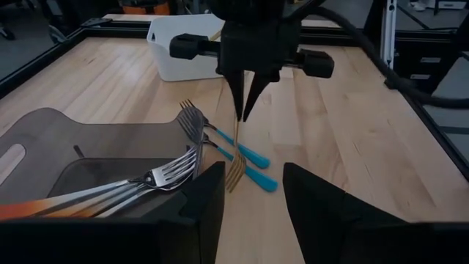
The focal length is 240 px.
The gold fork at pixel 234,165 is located 0.201 metres from the end effector's fingertips.
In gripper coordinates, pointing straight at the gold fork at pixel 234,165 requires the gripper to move down.
